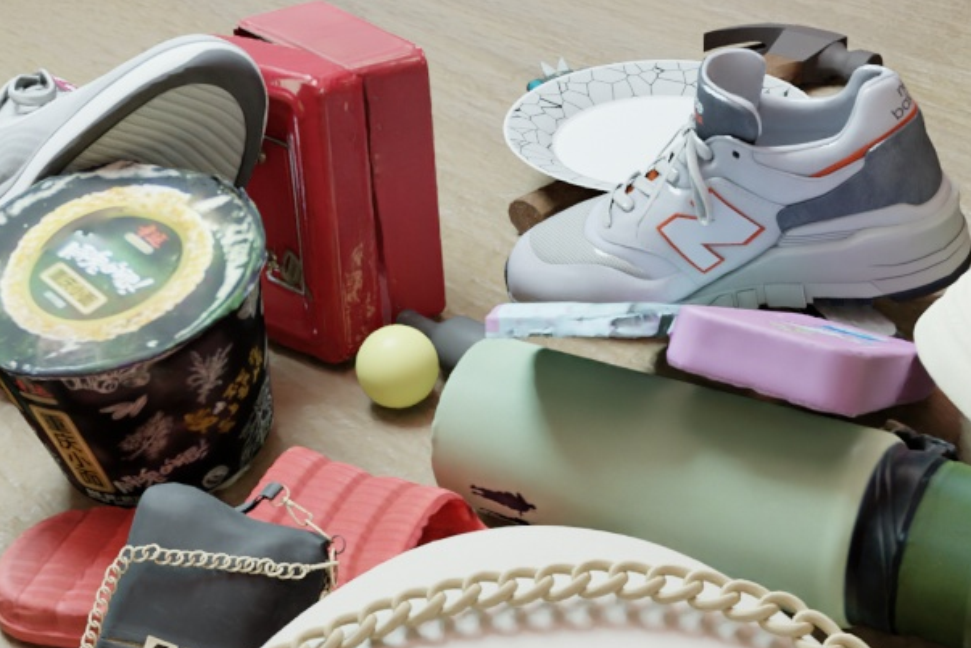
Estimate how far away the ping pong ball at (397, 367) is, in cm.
71.4
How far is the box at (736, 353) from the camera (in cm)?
62.3
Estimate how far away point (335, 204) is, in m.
0.72
